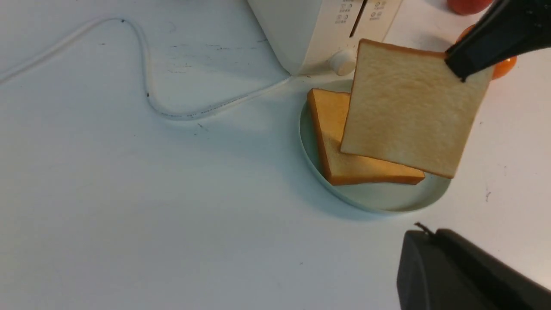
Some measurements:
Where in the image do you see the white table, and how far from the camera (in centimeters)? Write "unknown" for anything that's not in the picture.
column 172, row 215, 35cm

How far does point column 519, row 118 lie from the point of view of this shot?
56cm.

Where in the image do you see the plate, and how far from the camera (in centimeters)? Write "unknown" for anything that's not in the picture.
column 379, row 206, 41cm

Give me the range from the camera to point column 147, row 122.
40cm.

